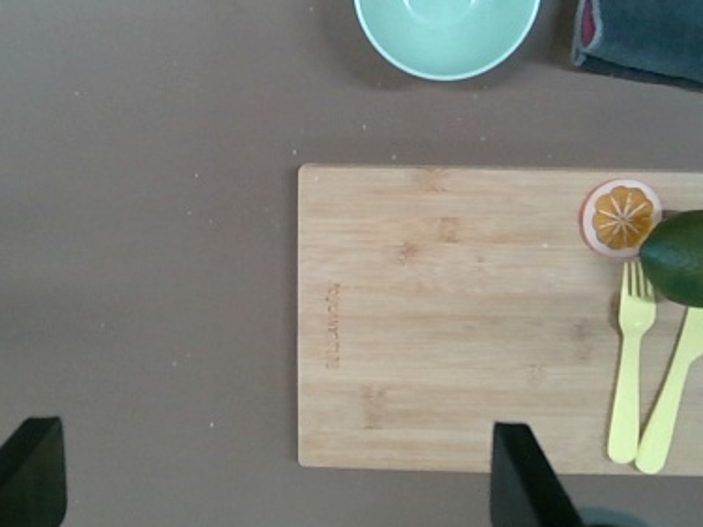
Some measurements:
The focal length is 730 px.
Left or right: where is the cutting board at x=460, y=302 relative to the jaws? right
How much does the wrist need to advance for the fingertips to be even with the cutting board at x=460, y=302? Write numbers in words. fifteen inches
